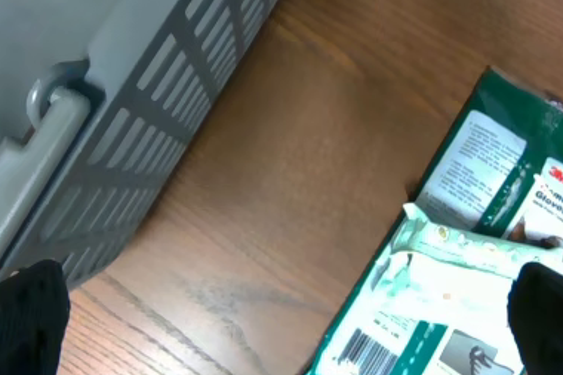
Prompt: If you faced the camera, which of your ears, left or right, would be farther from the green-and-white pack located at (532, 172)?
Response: Right

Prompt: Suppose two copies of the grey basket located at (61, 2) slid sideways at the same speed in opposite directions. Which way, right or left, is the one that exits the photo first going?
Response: Left

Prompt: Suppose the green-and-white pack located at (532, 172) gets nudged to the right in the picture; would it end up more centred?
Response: No

